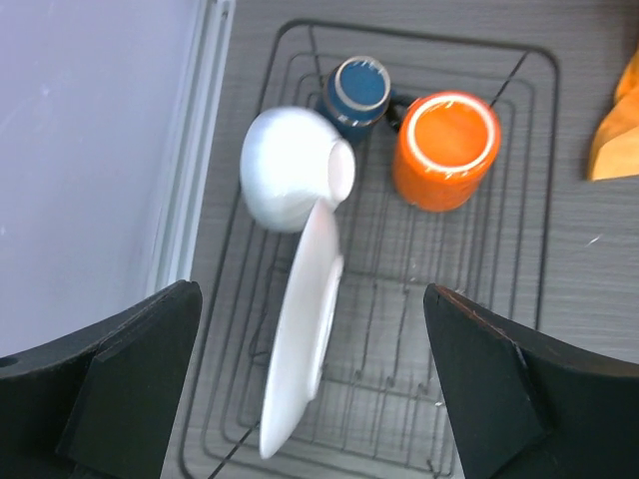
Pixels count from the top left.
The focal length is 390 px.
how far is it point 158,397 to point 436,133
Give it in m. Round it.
Around 0.29 m, point to point.
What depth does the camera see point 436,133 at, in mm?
328 mm from the camera.
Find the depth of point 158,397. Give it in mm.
109 mm or so.
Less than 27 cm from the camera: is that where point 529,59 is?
No.
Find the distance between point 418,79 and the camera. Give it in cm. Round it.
It's about 45 cm away.
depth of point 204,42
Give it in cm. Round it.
Approximately 51 cm.
